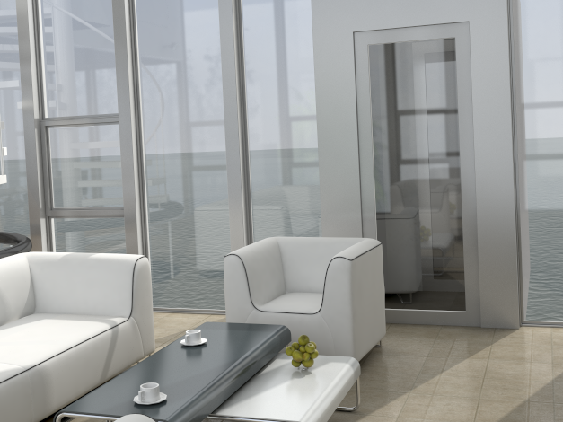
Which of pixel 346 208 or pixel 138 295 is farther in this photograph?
pixel 346 208

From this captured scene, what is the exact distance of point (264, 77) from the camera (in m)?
6.01

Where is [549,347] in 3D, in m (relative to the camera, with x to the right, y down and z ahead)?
(1.66, 0.84, 5.07)

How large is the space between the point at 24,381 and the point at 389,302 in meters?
2.88

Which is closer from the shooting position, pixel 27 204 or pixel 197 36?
pixel 197 36

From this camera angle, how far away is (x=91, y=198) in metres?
6.60

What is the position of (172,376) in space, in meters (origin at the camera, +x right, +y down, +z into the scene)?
(-0.47, 0.72, 3.49)

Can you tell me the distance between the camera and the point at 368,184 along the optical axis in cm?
576

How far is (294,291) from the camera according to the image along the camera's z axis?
5.23 m

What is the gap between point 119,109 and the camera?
629cm

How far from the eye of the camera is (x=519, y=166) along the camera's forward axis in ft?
18.1

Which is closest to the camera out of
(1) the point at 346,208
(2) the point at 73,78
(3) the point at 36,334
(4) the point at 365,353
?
(3) the point at 36,334

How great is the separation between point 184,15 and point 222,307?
2.32 metres

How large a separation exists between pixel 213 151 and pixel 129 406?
3311 millimetres

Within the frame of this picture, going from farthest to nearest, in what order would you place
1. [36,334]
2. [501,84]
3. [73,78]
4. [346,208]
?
[73,78] > [346,208] > [501,84] > [36,334]

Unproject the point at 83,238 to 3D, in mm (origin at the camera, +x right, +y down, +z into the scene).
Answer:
(-1663, 231, 6659)

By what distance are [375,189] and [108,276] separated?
80.6 inches

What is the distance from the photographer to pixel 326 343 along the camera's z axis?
462cm

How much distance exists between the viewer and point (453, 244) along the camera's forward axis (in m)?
5.64

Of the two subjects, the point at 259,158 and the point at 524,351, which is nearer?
the point at 524,351

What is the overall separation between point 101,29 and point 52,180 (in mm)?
1357

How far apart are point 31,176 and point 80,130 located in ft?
1.88

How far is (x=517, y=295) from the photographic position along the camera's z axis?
18.1ft
